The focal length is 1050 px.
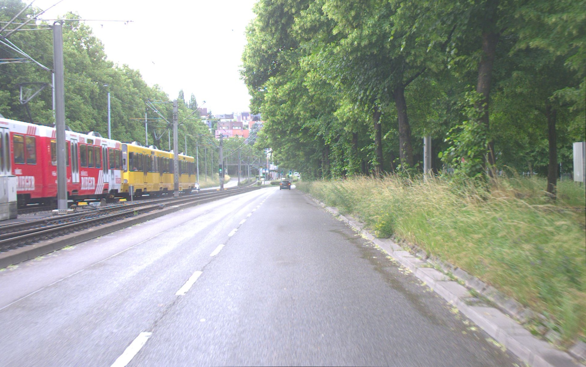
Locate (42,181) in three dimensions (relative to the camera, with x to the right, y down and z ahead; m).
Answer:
(-9.89, 0.05, 41.58)

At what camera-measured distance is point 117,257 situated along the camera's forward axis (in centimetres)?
1827

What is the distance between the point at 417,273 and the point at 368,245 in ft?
18.3

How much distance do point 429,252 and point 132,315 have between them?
23.8ft

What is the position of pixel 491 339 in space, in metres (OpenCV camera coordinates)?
(1.83, 1.44, 9.53)

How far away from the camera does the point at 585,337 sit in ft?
26.1

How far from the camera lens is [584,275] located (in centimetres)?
886

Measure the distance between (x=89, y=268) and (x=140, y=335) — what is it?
22.4 ft

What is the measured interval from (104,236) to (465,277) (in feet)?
41.2

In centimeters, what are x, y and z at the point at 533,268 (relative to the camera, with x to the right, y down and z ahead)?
(250, 90, 1078)

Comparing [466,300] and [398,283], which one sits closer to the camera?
[466,300]

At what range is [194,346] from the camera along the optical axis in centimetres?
912

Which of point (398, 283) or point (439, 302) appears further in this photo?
point (398, 283)

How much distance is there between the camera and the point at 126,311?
446 inches

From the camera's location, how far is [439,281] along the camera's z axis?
1359cm

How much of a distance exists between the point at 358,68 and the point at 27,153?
15.6m

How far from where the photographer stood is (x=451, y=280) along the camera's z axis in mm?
13161

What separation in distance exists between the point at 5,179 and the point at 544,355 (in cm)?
2480

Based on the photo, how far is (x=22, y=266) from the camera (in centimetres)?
1641

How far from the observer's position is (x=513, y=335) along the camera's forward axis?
29.4ft

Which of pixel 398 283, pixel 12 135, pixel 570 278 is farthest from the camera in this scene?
pixel 12 135

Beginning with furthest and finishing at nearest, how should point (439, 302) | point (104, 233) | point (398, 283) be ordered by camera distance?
point (104, 233) → point (398, 283) → point (439, 302)
